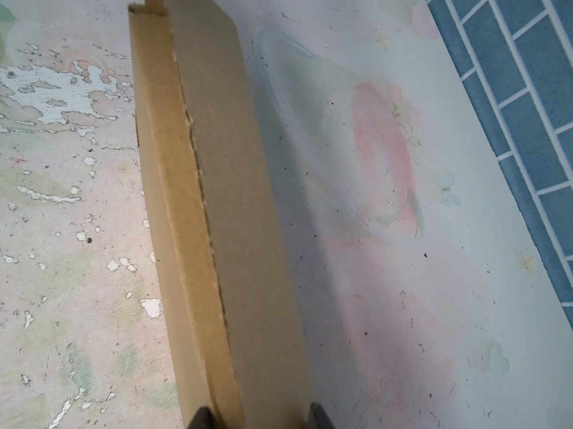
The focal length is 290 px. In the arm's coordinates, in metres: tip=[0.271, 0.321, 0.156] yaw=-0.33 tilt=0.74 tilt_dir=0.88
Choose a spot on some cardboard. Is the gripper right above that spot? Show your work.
Cardboard: at (241, 366)
Going straight down, the gripper lands at: (252, 420)
Offset right in the picture ≈ -0.009 m
Offset up in the picture ≈ 0.018 m
Picture right, in the arm's axes = (cos(yaw), sin(yaw)) = (cos(-0.33), sin(-0.33)) = (0.946, -0.324)
Picture up, in the arm's axes = (-sin(yaw), cos(yaw)) = (0.324, 0.946)
Move = offset right × picture right + offset up × picture up = -0.009 × (0.946, -0.324) + 0.018 × (0.324, 0.946) = (-0.003, 0.020) m
New position = tip + move = (0.271, 0.321) + (-0.003, 0.020) = (0.268, 0.341) m
Length of the move = √((-0.003)² + 0.020²) = 0.02022 m
Lined up (within 0.02 m)? 0.02022 ≥ 0.02, so no
